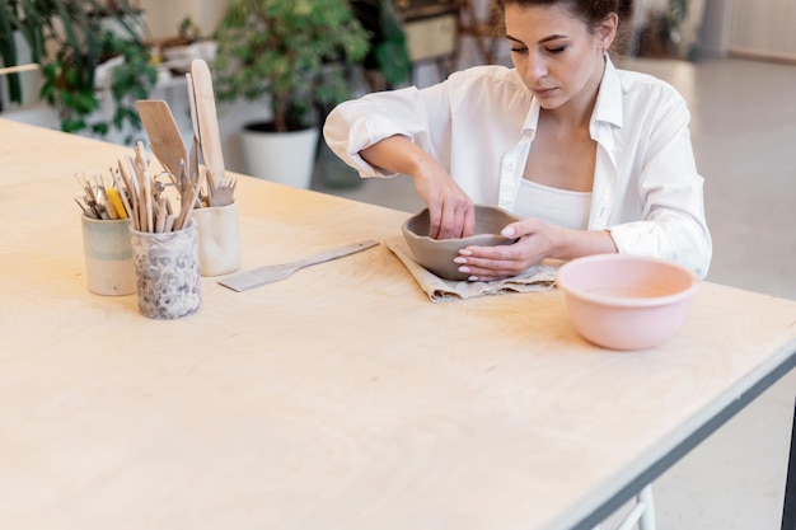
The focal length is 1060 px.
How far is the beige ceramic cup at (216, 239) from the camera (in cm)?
164.6
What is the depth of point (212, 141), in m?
1.61
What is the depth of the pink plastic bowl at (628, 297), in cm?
136.4
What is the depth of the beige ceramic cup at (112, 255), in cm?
157.6
